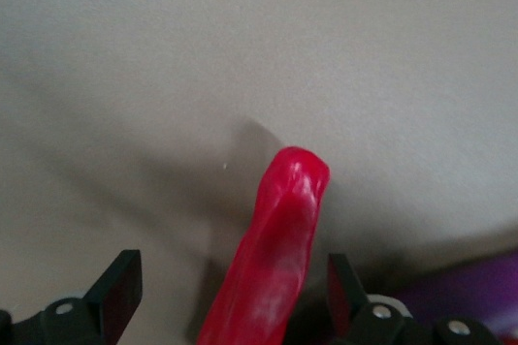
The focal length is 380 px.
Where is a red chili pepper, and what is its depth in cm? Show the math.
Location: (242, 331)
Edge pixels: (236, 252), (305, 276)
Size in pixels = √((305 - 236)² + (276 - 252)²) = 73 px
Physical size ≈ 3.4 cm
Depth = focal length × physical size / size in pixels = 380 × 3.4 / 73 = 17.7 cm
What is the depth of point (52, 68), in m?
0.178
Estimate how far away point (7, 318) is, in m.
0.104
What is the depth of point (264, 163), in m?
0.199
